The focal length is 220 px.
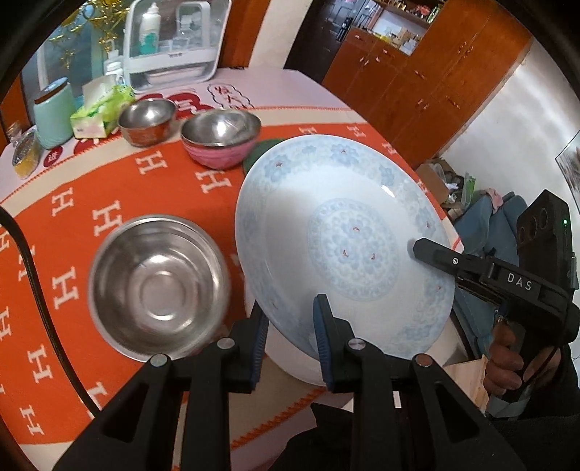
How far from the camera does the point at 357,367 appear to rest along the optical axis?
0.069m

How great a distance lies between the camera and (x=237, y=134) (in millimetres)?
320

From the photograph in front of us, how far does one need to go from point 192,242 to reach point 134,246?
0.232 feet

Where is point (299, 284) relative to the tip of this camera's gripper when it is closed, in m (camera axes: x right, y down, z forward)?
(0.007, -0.011, 0.006)

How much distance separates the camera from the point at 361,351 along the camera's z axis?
7.3 centimetres

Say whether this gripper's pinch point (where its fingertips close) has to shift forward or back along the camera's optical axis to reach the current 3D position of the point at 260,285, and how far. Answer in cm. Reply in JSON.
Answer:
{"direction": "back", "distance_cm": 2.0}

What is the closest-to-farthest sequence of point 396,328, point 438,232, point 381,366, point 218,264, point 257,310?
point 381,366 < point 257,310 < point 396,328 < point 438,232 < point 218,264

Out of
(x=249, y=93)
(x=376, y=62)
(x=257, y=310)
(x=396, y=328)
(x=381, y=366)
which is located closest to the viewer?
(x=381, y=366)

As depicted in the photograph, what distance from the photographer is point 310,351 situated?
0.110 m

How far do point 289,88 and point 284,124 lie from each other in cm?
25.1

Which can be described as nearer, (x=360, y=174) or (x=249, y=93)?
(x=360, y=174)

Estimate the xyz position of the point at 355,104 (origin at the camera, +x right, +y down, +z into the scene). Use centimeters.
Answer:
(64.2, -135.7, 176.3)

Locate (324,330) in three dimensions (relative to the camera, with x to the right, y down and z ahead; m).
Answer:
(0.015, 0.036, 0.090)

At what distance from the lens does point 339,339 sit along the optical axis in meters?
0.083

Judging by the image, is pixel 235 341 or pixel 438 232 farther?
pixel 438 232

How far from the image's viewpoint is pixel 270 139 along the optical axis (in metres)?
0.378

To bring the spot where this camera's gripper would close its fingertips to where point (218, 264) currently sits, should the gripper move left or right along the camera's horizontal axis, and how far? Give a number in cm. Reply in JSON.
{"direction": "left", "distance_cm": 6.9}

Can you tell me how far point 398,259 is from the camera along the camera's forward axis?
16.8cm

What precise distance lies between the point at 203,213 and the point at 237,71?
1.957 ft

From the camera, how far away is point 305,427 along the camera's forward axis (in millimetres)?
199

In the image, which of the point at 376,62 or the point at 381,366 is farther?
the point at 376,62

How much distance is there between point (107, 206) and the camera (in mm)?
240

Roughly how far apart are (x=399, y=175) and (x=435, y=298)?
0.367ft

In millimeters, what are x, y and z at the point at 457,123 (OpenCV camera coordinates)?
(1286, -933, 1135)

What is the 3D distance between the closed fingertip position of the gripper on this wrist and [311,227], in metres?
0.056

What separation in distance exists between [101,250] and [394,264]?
0.923 feet

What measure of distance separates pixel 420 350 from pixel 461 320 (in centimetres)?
155.5
